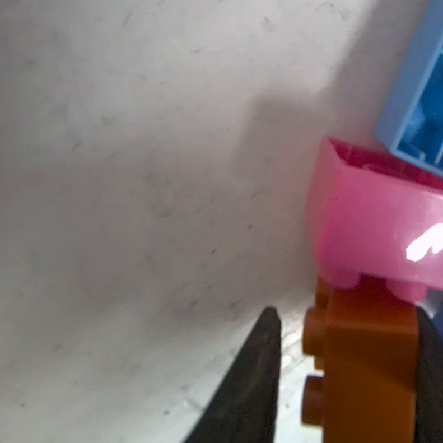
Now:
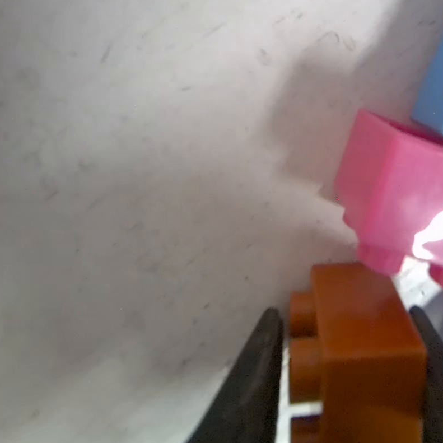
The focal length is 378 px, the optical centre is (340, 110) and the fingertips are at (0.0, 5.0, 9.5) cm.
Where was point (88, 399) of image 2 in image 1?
[106, 333]
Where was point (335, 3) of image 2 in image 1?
out of view
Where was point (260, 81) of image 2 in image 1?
[263, 45]
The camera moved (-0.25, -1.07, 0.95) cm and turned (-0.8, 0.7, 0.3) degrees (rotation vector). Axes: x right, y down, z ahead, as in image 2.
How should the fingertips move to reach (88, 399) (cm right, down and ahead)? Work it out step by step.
In image 1: (106, 333)
Lens distortion: small
With the camera's turn undone = (106, 333) rotated by (0.8, -0.7, -0.3) degrees = (103, 329)
Shift in y = 329 - 399 = -70 px
Pixels from centre = 329 - 110 = 219 px
Depth = (focal length · move down - pixels from centre · move ahead) / shift = (378 · (-1.07) - 219 · 0.95) / (-70) = (-404.46 - 208.05) / (-70) = -612.51 / (-70) = 8.8 cm
Right of the camera ≈ -5.9 cm
Down from the camera ≈ 6.3 cm
From the fingertips = (right, down, depth) - fingertips = (-5.9, 6.3, 8.8) - (0.0, 5.0, 9.5) = (-5.9, 1.3, -0.7) cm
Would closing now pinch that exact spot? no
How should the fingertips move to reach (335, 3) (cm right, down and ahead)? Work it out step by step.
In image 1: out of view, so can't triangulate
Estimated depth ≈ 8.9 cm
Right of the camera = (x - centre x) · depth / focal length = (335 - 340) · 8.9 / 378 = -0.1 cm
Down from the camera = (y - centre y) · depth / focal length = (3 - 110) · 8.9 / 378 = -2.5 cm
From the fingertips = (right, down, depth) - fingertips = (-0.1, -2.5, 8.9) - (0.0, 5.0, 9.5) = (-0.1, -7.5, -0.6) cm
Would closing now pinch that exact spot? no
